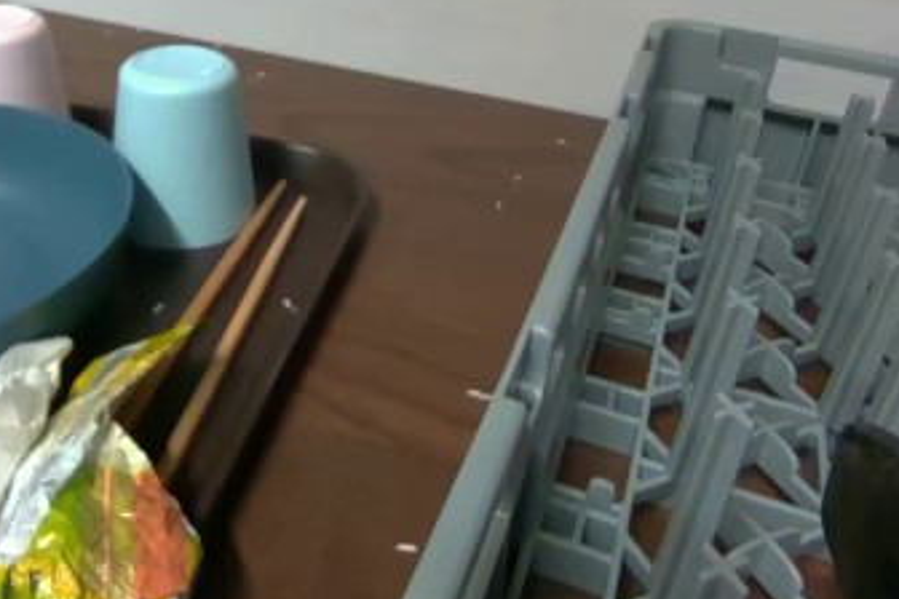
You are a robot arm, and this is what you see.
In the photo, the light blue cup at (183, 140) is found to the left of the gripper.
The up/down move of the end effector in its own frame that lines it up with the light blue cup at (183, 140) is 0.078 m down.
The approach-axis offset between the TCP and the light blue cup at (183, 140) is 0.307 m.
